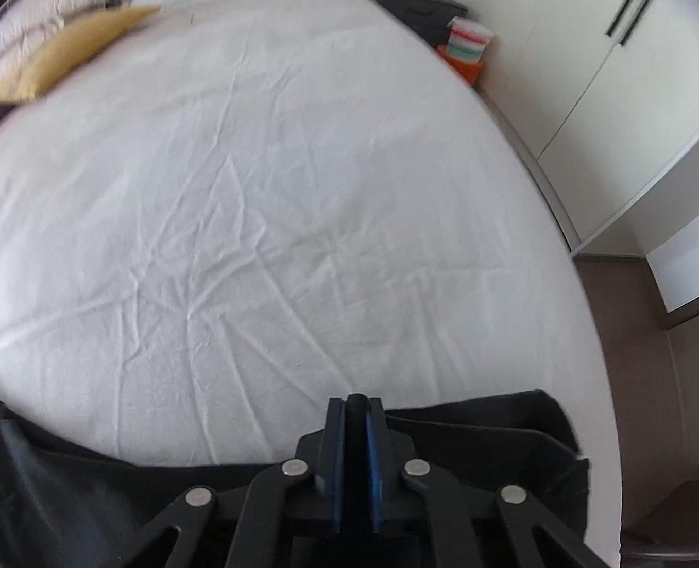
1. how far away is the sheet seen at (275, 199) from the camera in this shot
20.0 cm or so.
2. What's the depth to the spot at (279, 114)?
Approximately 24.4 cm.
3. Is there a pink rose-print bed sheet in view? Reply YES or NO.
NO
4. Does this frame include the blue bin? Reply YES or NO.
NO
